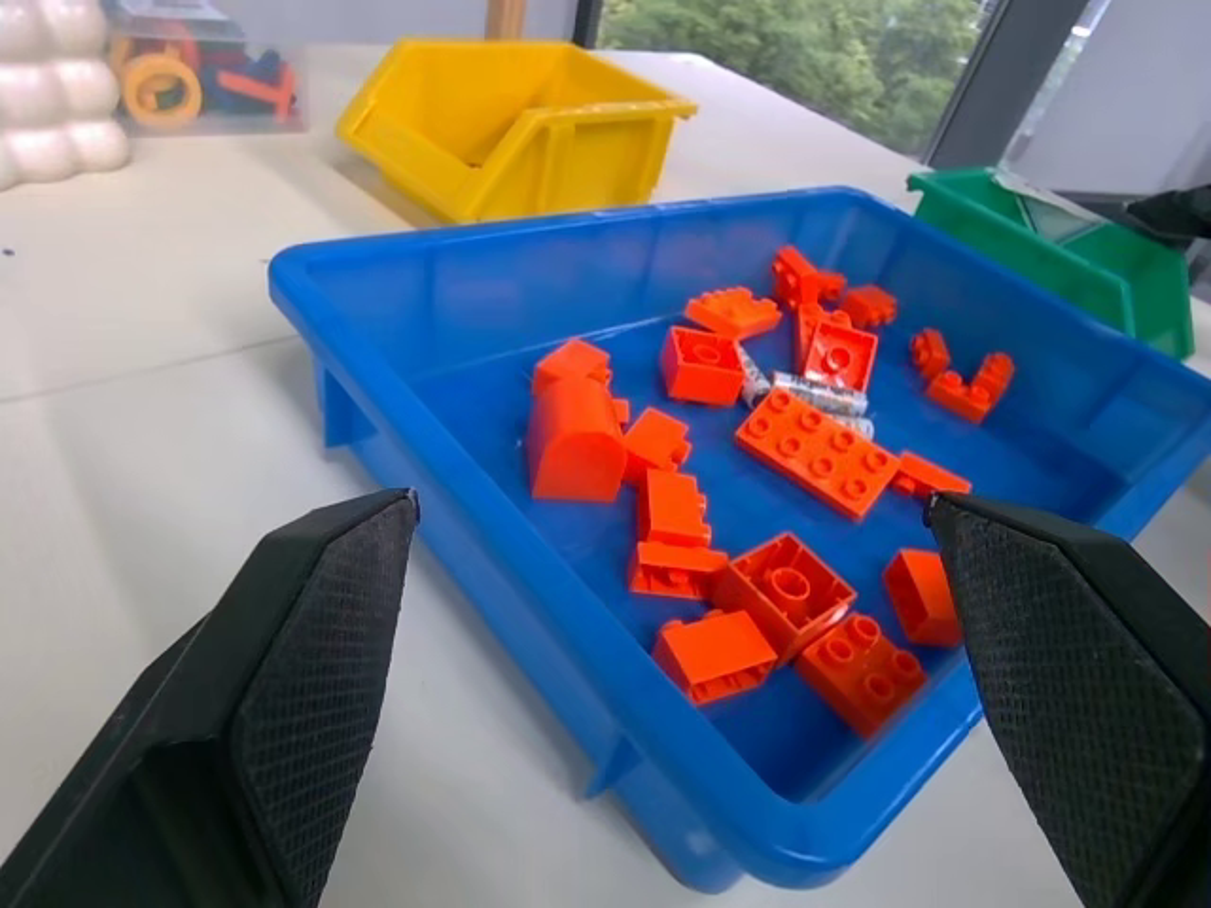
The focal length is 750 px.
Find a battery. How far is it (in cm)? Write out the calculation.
Location: (839, 401)
Edges: (772, 384), (865, 408)
Apparent size = √((865 - 772)² + (408 - 384)²) = 96 px
True size ≈ 4.4 cm
Distance = focal length × true size / apparent size = 750 × 4.4 / 96 = 34.4 cm
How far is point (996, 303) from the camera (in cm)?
39.6
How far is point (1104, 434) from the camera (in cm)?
36.9
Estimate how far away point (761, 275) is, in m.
0.417
